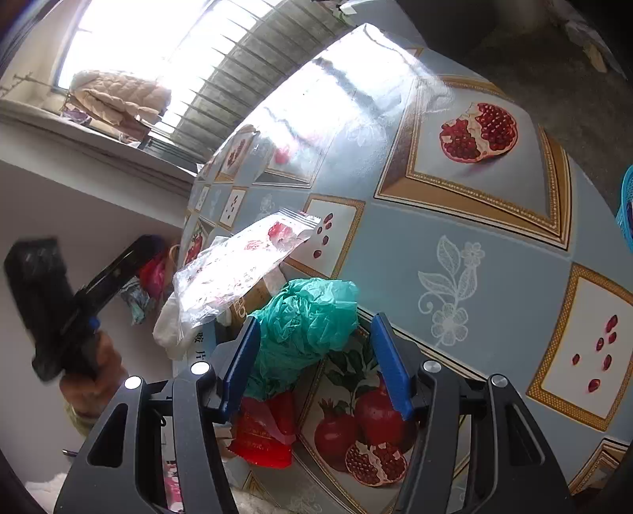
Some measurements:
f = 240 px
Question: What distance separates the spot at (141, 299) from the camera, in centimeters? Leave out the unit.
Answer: 109.0

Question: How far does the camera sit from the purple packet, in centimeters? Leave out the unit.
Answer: Purple packet not found

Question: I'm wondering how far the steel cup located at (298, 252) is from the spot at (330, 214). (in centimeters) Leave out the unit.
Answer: Not in view

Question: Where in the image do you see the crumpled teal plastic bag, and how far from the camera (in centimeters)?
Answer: (309, 316), 12.4 centimeters

